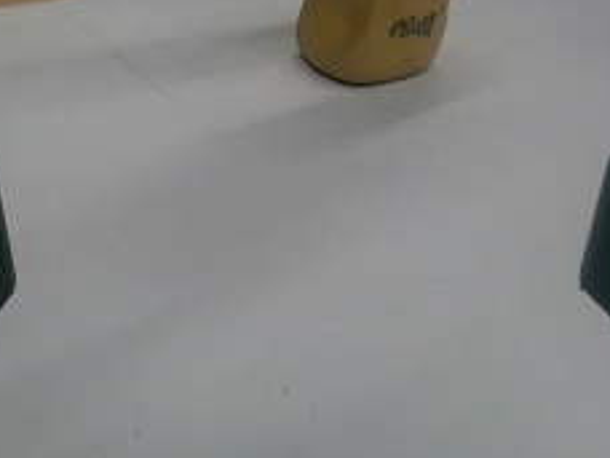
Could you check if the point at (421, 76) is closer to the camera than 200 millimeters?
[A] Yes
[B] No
[B] No
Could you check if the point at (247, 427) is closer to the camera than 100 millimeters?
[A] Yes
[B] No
[B] No
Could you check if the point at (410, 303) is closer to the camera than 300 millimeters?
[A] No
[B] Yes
[B] Yes
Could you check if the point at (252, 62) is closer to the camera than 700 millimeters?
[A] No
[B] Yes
[B] Yes
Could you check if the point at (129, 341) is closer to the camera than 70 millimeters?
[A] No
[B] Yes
[A] No
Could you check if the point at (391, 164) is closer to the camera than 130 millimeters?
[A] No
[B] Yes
[A] No
